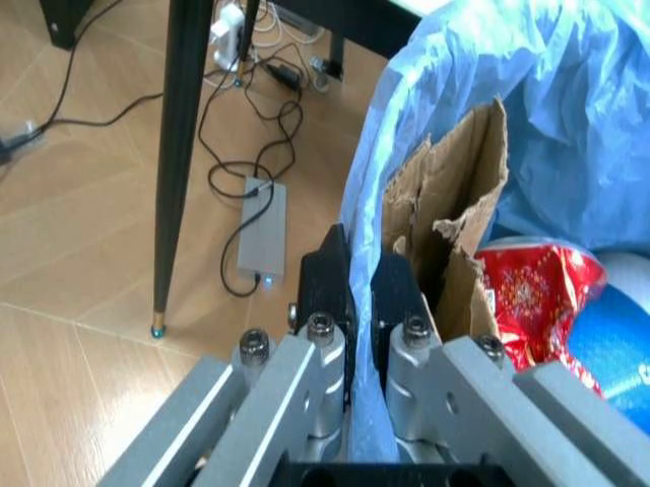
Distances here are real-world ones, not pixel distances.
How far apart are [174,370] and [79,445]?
208 mm

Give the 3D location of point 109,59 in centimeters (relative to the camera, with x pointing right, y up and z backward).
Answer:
(-73.8, 48.9, -112.8)

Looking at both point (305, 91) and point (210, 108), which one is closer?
point (210, 108)

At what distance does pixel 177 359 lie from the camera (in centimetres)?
82.1

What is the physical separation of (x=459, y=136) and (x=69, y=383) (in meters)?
0.904

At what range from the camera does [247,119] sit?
3.980 feet

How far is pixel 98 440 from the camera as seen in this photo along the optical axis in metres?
0.708

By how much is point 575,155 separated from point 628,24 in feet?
0.137

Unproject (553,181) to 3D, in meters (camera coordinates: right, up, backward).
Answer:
(0.117, 0.025, -0.165)

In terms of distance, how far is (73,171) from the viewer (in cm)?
92.9

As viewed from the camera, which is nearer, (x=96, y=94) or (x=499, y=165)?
(x=499, y=165)

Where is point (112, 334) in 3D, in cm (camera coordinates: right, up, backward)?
(-51.3, -15.8, -79.8)

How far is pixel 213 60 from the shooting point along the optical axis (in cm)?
127.3

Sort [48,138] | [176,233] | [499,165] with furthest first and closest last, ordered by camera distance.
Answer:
1. [48,138]
2. [176,233]
3. [499,165]

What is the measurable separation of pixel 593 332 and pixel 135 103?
1.261 m

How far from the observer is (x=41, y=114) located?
96.8 cm

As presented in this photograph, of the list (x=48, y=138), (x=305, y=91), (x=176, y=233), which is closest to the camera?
(x=176, y=233)

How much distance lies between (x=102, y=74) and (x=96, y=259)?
0.537 m

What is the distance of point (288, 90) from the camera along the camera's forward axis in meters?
1.350

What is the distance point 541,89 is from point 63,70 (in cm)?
135.6

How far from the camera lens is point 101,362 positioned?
767 mm

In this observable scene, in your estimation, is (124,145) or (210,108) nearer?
(124,145)

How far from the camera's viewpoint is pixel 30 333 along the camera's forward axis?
2.454ft
